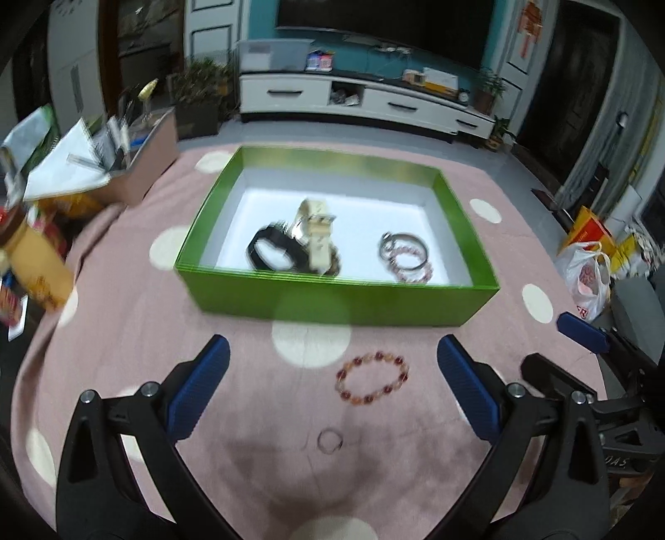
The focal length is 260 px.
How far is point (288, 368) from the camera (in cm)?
20.5
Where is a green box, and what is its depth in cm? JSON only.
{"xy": [262, 295], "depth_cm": 19.4}
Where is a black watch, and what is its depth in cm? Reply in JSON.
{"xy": [273, 233], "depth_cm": 21.1}
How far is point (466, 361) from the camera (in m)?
0.085
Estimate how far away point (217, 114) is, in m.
1.305
